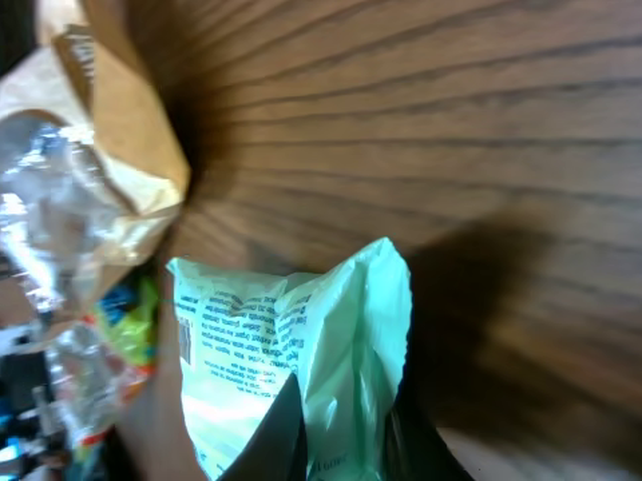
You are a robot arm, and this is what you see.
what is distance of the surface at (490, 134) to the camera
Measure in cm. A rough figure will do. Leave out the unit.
9
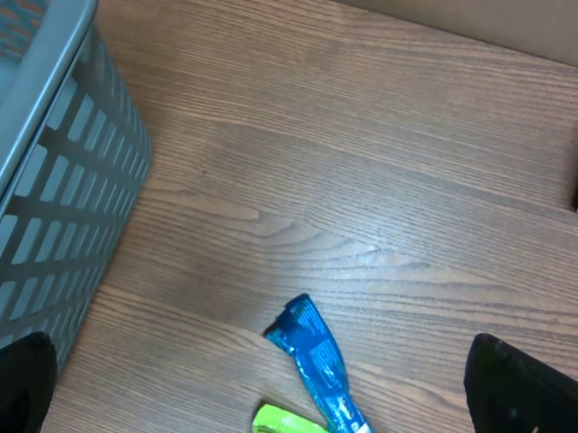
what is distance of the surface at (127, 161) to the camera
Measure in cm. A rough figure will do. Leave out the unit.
33
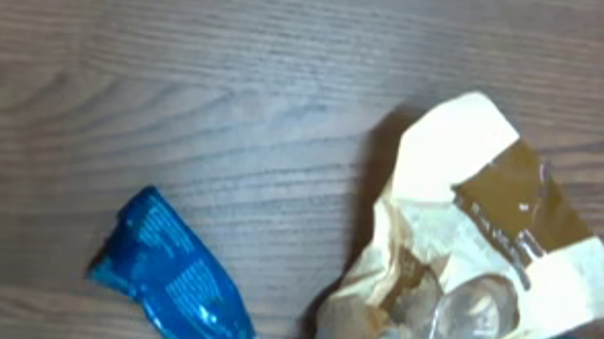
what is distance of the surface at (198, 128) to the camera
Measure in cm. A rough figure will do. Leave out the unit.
38
